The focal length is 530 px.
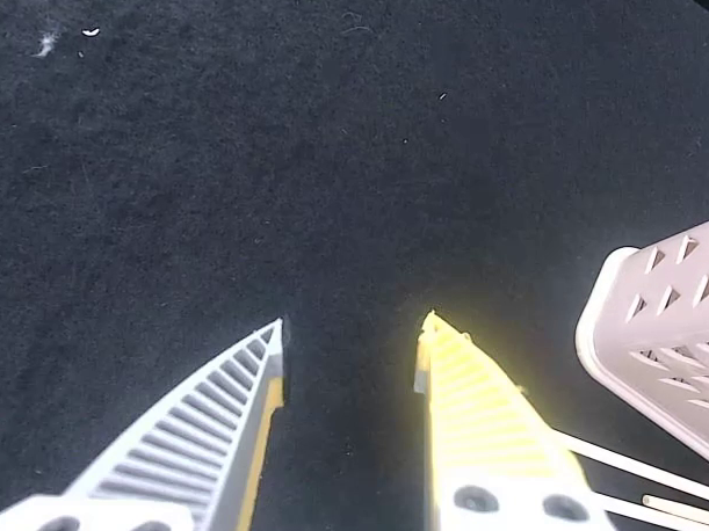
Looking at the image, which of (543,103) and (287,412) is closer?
(287,412)

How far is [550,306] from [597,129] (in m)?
0.101

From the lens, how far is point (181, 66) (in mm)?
215

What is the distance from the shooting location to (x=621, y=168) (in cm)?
26.6

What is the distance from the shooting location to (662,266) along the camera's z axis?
212 millimetres

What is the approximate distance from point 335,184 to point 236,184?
4.1 centimetres

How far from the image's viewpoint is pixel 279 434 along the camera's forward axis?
190 millimetres

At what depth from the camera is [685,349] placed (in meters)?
0.188

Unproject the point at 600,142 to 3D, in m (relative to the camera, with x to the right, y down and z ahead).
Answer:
(0.123, -0.062, 0.267)

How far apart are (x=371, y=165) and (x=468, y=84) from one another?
70mm

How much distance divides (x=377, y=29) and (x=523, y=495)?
0.225 metres

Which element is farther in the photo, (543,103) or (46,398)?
(543,103)

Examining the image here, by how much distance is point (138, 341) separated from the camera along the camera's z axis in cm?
18.4

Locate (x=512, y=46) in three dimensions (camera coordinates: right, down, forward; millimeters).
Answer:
(80, -111, 269)

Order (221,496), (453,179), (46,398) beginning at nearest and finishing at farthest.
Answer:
(221,496), (46,398), (453,179)

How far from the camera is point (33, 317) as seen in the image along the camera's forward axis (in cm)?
17.7

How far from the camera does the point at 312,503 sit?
187mm

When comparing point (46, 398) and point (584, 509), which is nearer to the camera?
point (584, 509)

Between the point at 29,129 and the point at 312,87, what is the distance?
0.367ft

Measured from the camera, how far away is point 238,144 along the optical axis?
0.214m

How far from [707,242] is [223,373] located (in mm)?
180

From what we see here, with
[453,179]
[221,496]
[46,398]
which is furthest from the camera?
[453,179]

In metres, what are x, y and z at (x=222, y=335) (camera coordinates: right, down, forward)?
(-0.048, 0.026, 0.193)
